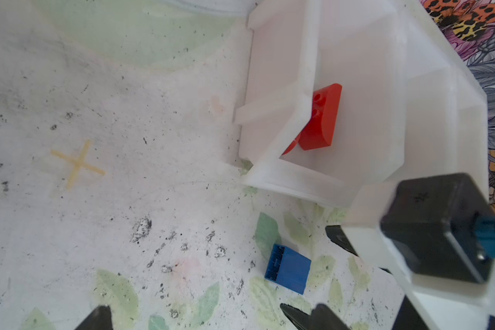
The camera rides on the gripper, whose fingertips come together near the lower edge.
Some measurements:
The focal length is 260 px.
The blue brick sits 15.5 centimetres from the gripper's fingertips.
